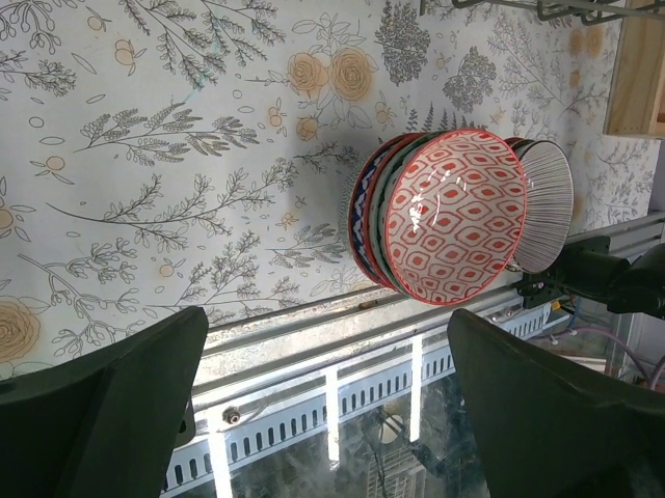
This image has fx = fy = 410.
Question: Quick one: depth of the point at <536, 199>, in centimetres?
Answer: 38.7

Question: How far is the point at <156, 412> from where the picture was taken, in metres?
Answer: 0.102

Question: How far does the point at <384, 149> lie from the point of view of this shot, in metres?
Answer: 0.274

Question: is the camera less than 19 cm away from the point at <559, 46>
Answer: Nope

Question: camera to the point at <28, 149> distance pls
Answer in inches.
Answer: 8.7

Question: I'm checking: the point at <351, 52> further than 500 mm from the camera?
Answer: Nope

